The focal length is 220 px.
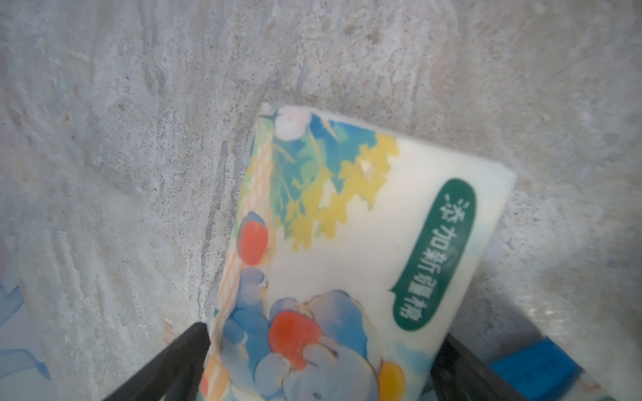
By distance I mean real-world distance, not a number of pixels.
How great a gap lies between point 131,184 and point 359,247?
18.9cm

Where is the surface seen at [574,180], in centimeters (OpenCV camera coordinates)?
(11.5, -1.0, 10.0)

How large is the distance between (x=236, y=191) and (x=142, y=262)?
107 millimetres

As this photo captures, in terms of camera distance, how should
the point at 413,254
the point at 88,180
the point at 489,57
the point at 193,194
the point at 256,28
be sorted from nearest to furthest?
the point at 413,254 → the point at 489,57 → the point at 256,28 → the point at 193,194 → the point at 88,180

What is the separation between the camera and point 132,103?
164mm

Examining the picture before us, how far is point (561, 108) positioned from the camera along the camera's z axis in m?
0.098

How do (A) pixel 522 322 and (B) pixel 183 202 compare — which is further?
(B) pixel 183 202

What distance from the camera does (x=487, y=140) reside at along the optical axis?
10.7 centimetres

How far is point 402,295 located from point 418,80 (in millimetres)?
97

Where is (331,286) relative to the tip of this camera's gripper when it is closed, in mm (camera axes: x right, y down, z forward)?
(5, -24, -19)

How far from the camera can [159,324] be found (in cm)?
18.5

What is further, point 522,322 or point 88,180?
point 88,180

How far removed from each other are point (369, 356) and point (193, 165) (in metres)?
0.150

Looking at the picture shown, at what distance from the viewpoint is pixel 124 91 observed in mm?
164

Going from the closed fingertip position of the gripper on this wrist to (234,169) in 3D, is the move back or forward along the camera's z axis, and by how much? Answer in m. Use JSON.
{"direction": "forward", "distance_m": 0.052}

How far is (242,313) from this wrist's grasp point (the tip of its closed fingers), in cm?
3.2

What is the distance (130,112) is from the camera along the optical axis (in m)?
0.165

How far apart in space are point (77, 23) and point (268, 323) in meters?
0.250

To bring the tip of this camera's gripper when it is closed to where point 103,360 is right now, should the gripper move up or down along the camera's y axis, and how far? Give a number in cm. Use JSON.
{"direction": "down", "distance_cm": 8.9}

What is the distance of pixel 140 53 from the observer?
157 mm

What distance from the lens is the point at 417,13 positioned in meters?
0.108

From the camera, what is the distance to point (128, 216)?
179mm

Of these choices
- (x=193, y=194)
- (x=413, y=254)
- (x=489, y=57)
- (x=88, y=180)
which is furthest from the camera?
(x=88, y=180)

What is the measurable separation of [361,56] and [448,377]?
137 millimetres

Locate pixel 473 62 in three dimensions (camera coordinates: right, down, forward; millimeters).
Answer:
(73, -62, 105)

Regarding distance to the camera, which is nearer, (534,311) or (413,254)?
(413,254)

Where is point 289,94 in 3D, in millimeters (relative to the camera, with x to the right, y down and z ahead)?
(-16, -60, 131)
